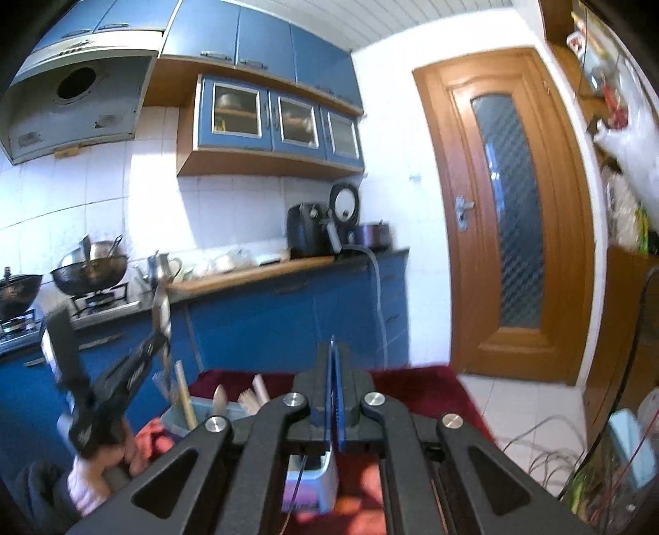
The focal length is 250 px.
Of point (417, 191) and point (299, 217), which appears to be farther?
point (417, 191)

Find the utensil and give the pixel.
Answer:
[162, 305]

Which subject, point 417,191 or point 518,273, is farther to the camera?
point 417,191

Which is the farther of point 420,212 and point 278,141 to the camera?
point 420,212

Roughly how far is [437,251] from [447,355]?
64.5cm

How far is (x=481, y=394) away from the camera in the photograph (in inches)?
43.18

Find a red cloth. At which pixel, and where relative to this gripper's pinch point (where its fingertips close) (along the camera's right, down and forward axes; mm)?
(416, 391), offset (153, 152, 274)

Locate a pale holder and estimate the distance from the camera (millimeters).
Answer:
(181,420), 242 millimeters

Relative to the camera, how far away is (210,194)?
3.657 ft

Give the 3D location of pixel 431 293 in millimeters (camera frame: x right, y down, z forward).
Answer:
(603, 46, 1422)

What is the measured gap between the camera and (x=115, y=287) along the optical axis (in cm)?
64.1

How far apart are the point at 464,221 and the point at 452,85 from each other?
82.3 centimetres

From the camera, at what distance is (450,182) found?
3.846 ft

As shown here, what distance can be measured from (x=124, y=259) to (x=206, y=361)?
431 millimetres

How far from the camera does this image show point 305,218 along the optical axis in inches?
46.54

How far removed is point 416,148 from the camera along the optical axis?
126.8 cm

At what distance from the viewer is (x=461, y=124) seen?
1029 mm

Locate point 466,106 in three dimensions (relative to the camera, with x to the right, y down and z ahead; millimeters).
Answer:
(745, -979, 971)

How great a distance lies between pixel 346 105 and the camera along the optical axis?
1270 millimetres

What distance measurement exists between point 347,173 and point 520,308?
1.312 meters
